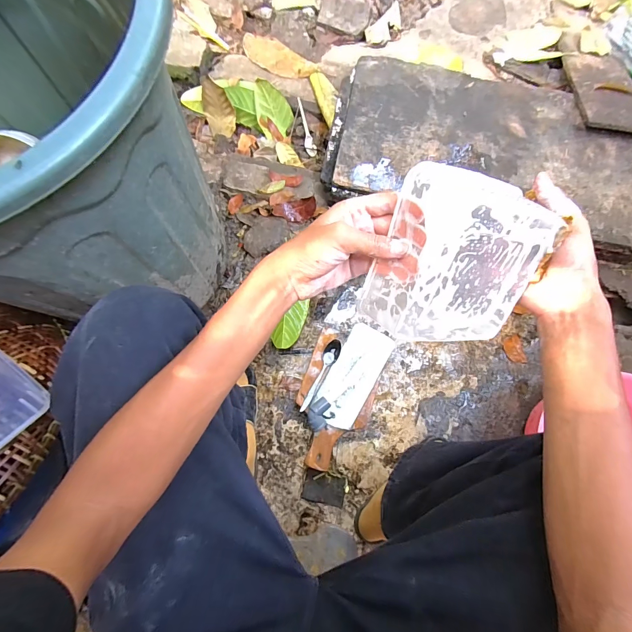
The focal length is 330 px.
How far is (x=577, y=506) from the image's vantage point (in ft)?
0.833

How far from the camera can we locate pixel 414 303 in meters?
0.285

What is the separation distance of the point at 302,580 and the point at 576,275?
0.427 metres

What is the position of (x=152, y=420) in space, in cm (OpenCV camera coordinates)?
(-12.4, 8.0, 25.8)

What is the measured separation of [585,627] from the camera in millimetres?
228

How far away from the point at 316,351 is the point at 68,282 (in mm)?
475

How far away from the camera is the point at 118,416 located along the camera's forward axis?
0.876 feet

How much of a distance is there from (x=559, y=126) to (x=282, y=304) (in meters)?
1.055

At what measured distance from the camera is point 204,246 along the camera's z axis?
0.643m

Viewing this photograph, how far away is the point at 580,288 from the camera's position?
29.1 cm

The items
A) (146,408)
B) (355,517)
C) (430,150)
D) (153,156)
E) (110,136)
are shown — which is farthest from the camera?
(430,150)

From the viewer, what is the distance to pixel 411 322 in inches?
11.80

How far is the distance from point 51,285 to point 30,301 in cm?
8.8

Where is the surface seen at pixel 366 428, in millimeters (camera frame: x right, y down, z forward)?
(115, 254, 739)

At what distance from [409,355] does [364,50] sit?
969 mm

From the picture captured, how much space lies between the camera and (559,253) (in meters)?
0.302

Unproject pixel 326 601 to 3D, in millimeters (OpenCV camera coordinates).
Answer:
(12, 311, 358)

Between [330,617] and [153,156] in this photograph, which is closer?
[330,617]

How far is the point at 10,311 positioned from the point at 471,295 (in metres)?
0.691

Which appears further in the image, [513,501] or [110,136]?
[513,501]

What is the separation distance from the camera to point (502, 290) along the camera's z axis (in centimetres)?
32.0

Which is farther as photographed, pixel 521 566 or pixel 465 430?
pixel 465 430

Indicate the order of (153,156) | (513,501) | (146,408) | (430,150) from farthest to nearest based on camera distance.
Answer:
(430,150) > (153,156) > (513,501) > (146,408)
